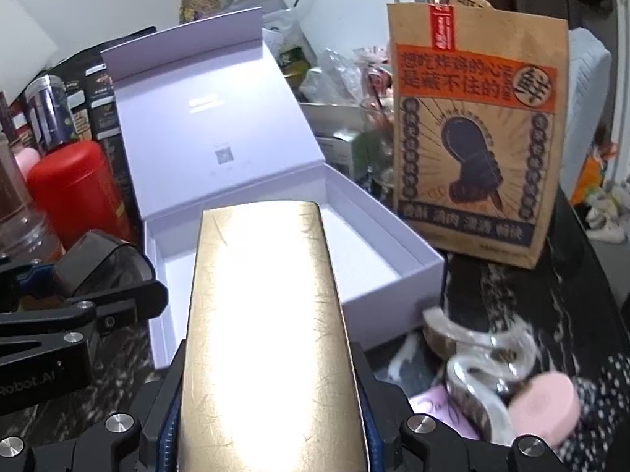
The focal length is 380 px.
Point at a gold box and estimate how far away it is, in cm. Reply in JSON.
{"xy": [270, 414], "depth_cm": 8.5}
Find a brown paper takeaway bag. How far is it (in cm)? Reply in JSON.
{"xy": [480, 80], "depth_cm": 24.8}
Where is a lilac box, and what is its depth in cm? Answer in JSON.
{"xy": [215, 130], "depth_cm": 44.2}
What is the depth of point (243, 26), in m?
0.463
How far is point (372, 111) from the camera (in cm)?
45.7
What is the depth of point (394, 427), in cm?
7.6
